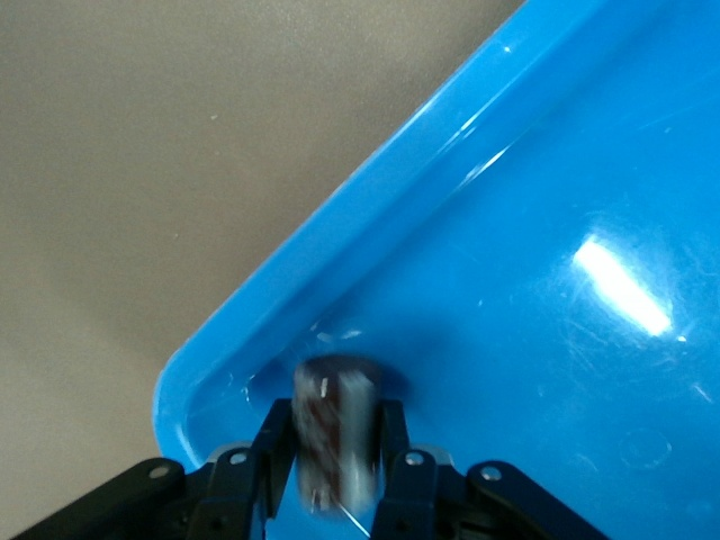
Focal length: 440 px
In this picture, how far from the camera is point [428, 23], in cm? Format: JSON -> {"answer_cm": 14}
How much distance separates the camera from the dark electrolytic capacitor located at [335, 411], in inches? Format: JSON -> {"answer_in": 5}
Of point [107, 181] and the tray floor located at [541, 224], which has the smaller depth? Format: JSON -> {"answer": "tray floor located at [541, 224]"}
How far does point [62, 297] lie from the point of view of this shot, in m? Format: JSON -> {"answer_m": 0.19}
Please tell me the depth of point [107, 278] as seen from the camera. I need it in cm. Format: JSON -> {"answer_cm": 19}
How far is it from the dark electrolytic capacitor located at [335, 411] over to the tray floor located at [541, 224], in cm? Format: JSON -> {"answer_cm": 9}
